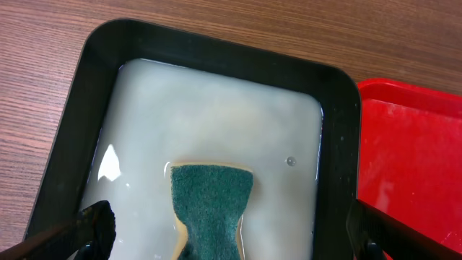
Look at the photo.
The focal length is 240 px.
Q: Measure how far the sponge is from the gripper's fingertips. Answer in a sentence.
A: The fingertips are 6.8 cm from the sponge.
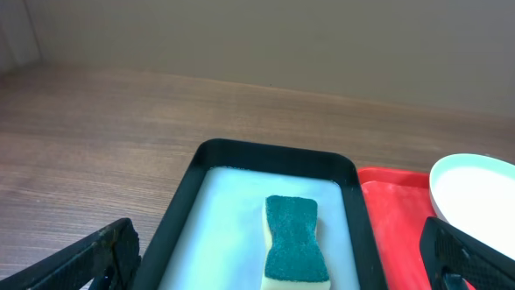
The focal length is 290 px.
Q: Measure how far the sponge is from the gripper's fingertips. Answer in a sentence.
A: The fingertips are 15.2 cm from the sponge.
